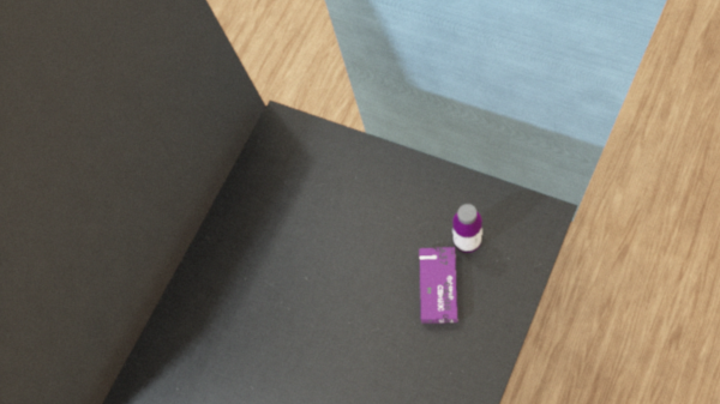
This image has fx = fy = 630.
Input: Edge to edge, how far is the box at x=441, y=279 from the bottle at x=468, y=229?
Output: Around 8 mm.
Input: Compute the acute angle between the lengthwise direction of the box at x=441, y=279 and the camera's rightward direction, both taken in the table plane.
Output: Around 89°.
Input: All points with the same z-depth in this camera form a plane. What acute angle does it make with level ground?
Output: Around 25°.
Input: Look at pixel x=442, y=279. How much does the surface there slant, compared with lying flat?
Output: Around 0°.
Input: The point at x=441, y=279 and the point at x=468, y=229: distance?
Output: Around 109 mm.
